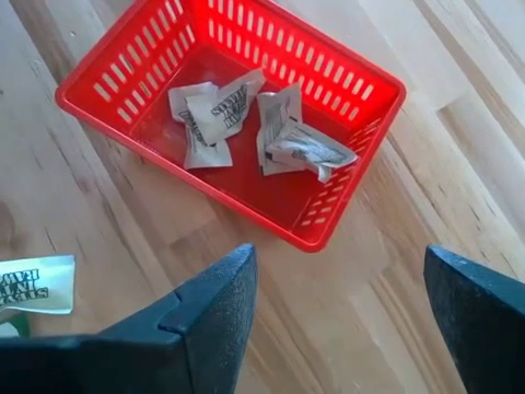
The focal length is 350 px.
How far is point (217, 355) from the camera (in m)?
0.073
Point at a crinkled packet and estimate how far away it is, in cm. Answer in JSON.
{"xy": [302, 147], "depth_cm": 21.6}
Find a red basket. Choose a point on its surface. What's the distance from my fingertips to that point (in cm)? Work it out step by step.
Where the fingertips would meet: pixel (345, 259), depth ≈ 10.9 cm
Red basket: pixel (178, 43), depth ≈ 22.9 cm
Forward = object depth - fingertip depth = 22.9 - 10.9 = 12.0 cm
Right of the fingertips ≈ -9.7 cm
Down from the fingertips ≈ -12.0 cm
Total distance = √(forward² + right² + down²) = √(12.0² + (-9.7)² + (-12.0)²) = 19.5 cm
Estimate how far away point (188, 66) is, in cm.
24.3
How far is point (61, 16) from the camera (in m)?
0.237
